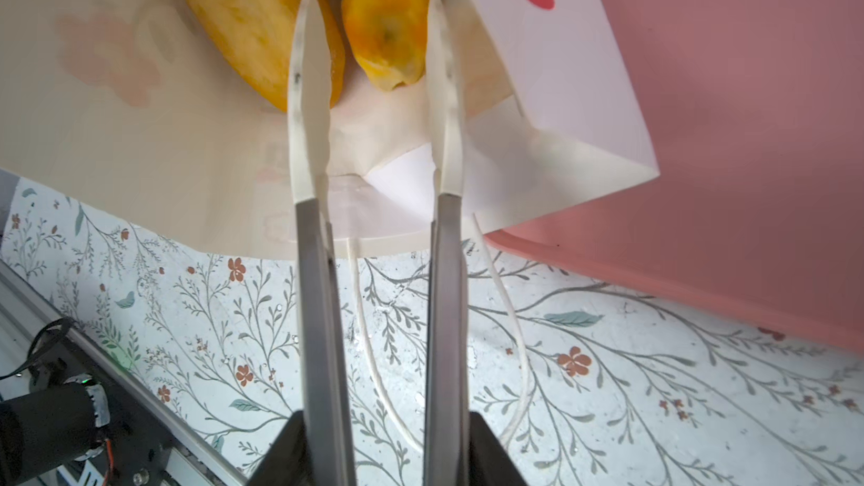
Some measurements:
Would the gripper still be short of the pink tray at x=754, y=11 after advancing 30 centimetres in the direction it points?
A. Yes B. No
B
Identify whether the pink tray is left or right of the gripper in the image.
A. right B. left
A
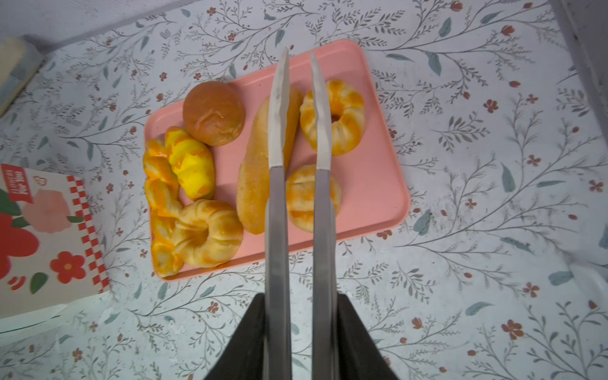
Would the gripper still be short of the pink tray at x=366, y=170 after advancing 30 centimetres in the direction it points?
A. Yes B. No
B
Identify whether the pink tray is left or right of the gripper in the image.
A. right B. left
A
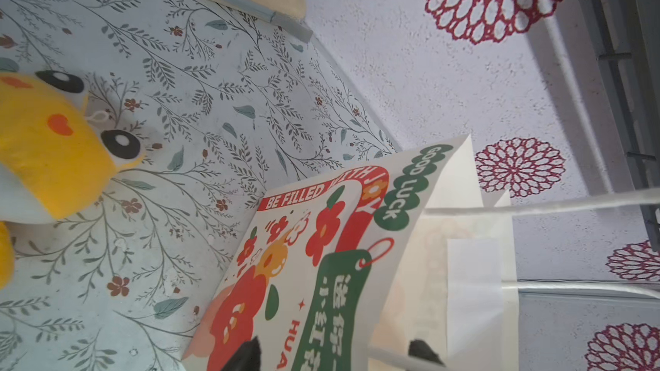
Would the gripper still be short of the paper bag at x=338, y=237 after advancing 5.2 centimetres in the direction it points?
A. No B. Yes
B
Identify whether the yellow plush toy is left or right of the gripper in the image.
A. right B. left
B
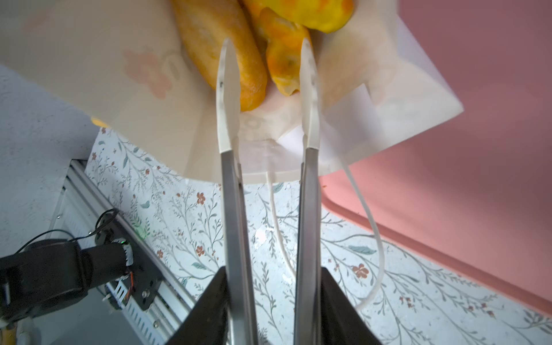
Would the gripper still be short of the pink tray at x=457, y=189 after advancing 16 centimetres in the direction it points?
A. No B. Yes
A
Identify whether the pink tray is left or right of the gripper in the image.
A. left B. right
B
